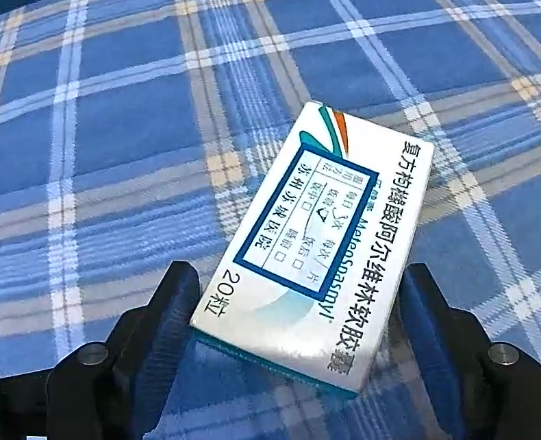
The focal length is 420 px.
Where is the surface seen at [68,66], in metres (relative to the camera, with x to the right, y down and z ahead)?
(-0.105, -0.074, 0.188)

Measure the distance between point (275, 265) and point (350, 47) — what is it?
0.418 feet

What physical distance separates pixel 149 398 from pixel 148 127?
11.8 centimetres

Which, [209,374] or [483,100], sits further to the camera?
[483,100]

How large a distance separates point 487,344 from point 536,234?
0.08 metres

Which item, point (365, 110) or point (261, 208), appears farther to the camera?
point (365, 110)

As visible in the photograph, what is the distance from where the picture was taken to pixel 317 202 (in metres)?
0.12

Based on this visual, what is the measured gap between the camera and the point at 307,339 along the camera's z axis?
0.351 ft

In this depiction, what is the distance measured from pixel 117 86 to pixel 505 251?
17.8 cm

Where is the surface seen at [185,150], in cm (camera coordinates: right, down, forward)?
(-3.4, -2.7, 16.2)

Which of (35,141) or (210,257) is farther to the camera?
(35,141)

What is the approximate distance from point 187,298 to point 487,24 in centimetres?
22.1

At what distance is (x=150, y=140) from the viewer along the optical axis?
164 millimetres

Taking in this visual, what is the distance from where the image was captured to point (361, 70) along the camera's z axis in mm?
183

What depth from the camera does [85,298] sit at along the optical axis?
0.13 meters

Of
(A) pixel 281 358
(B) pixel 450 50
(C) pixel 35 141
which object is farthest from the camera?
(B) pixel 450 50

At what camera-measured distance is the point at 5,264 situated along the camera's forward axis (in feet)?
0.45

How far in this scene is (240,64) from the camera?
18.6cm

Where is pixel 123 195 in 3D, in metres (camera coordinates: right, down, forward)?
(-0.055, -0.008, 0.152)

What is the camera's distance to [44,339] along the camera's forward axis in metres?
0.12

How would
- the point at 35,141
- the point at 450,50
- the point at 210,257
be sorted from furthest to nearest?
the point at 450,50
the point at 35,141
the point at 210,257

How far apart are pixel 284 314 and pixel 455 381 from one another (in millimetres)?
49

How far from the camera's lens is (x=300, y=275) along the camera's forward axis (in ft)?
0.38
